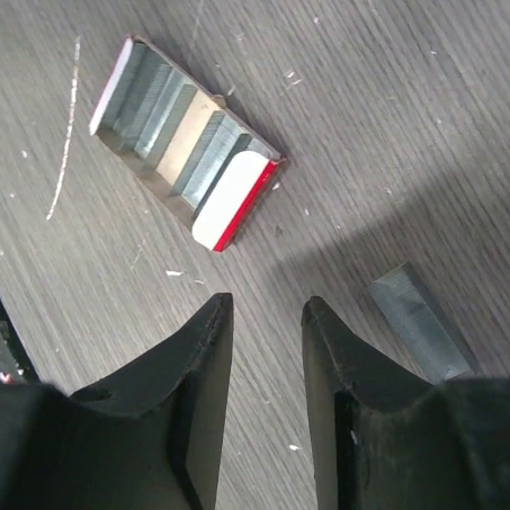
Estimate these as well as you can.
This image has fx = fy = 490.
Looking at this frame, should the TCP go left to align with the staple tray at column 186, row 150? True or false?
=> true
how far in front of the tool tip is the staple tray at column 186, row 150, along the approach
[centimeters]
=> around 4.7 cm
